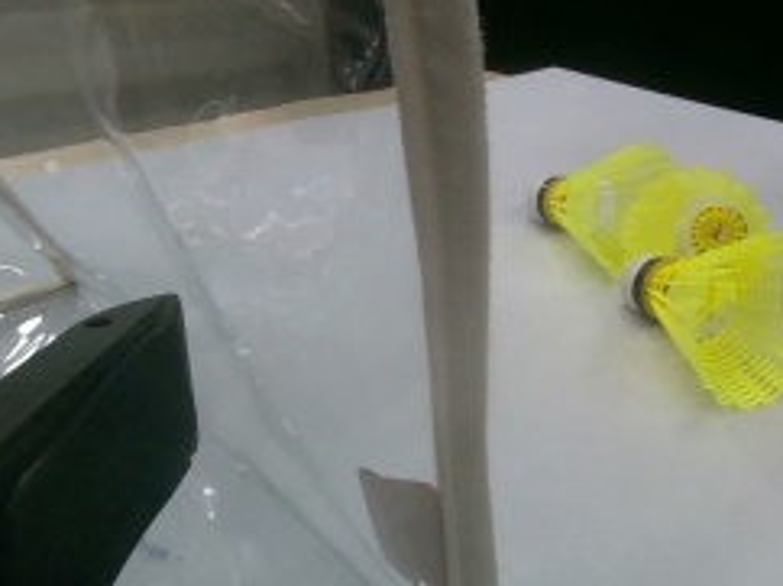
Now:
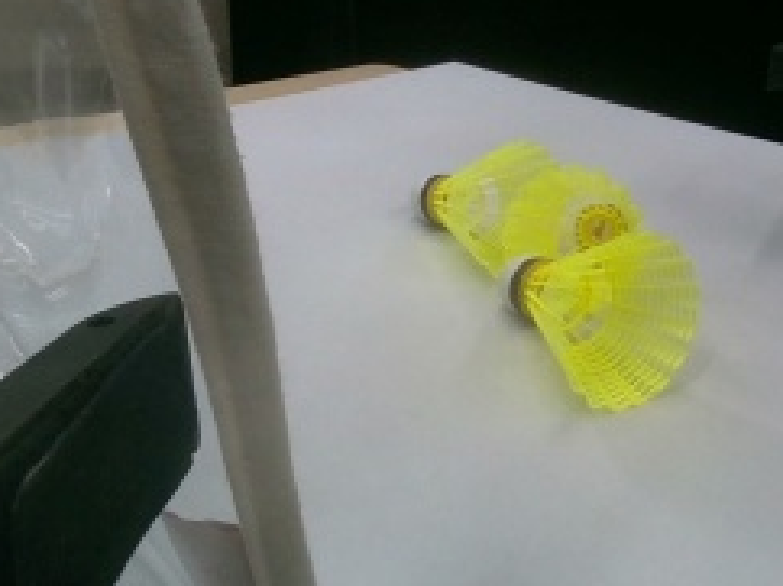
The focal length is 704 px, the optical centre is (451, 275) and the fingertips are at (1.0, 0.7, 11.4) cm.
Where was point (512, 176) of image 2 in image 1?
[631, 178]
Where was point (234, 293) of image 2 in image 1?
[465, 267]
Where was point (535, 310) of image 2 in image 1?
[659, 308]
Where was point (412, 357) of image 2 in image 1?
[539, 351]
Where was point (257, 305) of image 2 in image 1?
[481, 279]
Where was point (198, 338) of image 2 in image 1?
[427, 308]
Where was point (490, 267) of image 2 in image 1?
[610, 266]
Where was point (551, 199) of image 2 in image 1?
[671, 201]
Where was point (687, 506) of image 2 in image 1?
out of view
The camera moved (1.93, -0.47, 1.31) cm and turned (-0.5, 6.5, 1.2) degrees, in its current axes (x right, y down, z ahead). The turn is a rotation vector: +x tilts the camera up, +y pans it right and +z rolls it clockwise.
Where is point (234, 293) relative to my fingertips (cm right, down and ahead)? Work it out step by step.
Match in image 1: (465, 267)
Lens distortion: small
Without the rotation = (465, 267) rotated by (0.5, -6.5, -1.2) degrees = (385, 261)
Parallax in x = 385 - 234 = 151 px
Pixels from centre = 385 - 451 = -66 px
Depth = (focal length * move right - pixels from centre * move ahead) / parallax = (704 * 1.93 - (-66) * 1.31) / 151 = (1358.72 - (-86.46)) / 151 = 1445.18 / 151 = 9.6 cm
Right of the camera = (x - centre x) * depth / focal length = (234 - 451) * 9.6 / 704 = -3.0 cm
Down from the camera = (y - centre y) * depth / focal length = (293 - 275) * 9.6 / 704 = 0.2 cm
Offset = (right, down, depth) - fingertips = (-3.0, 0.2, 9.6) - (1.0, 0.7, 11.4) = (-4.0, -0.5, -1.8) cm
Would closing now pinch that exact spot? maybe
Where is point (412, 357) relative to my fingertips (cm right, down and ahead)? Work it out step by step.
Match in image 1: (539, 351)
Lens distortion: small
Without the rotation = (539, 351) rotated by (0.5, -6.5, -1.2) degrees = (460, 343)
Parallax in x = 460 - 412 = 48 px
Pixels from centre = 460 - 451 = 9 px
Depth = (focal length * move right - pixels from centre * move ahead) / parallax = (704 * 1.93 - 9 * 1.31) / 48 = (1358.72 - 11.79) / 48 = 1346.93 / 48 = 28.1 cm
Right of the camera = (x - centre x) * depth / focal length = (412 - 451) * 28.1 / 704 = -1.6 cm
Down from the camera = (y - centre y) * depth / focal length = (357 - 275) * 28.1 / 704 = 3.3 cm
Offset = (right, down, depth) - fingertips = (-1.6, 3.3, 28.1) - (1.0, 0.7, 11.4) = (-2.6, 2.6, 16.7) cm
Would closing now pinch that exact spot? no
